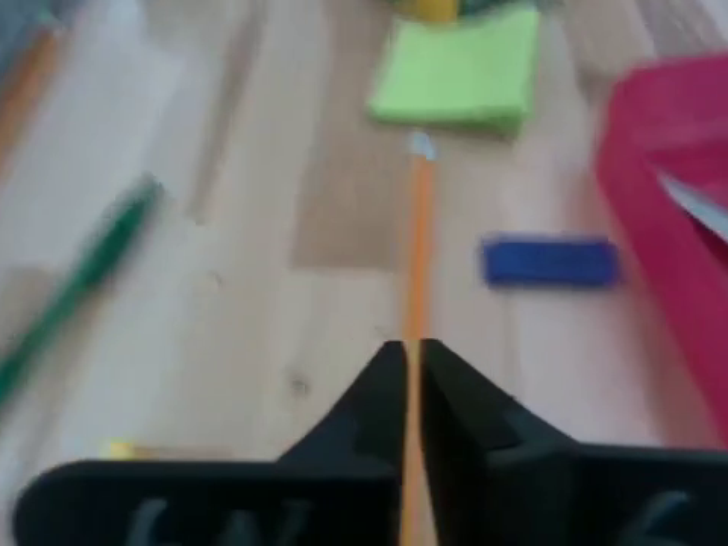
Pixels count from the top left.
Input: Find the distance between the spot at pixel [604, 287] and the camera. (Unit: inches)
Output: 7.5 inches
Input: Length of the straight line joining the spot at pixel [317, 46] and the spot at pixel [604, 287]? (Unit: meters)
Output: 0.215 meters
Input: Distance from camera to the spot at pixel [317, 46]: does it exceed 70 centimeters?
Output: no
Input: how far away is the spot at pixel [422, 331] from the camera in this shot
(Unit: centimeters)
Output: 18.7 centimeters
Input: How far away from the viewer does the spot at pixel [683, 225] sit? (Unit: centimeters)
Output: 17.4 centimeters
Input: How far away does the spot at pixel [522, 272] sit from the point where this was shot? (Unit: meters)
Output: 0.194 meters
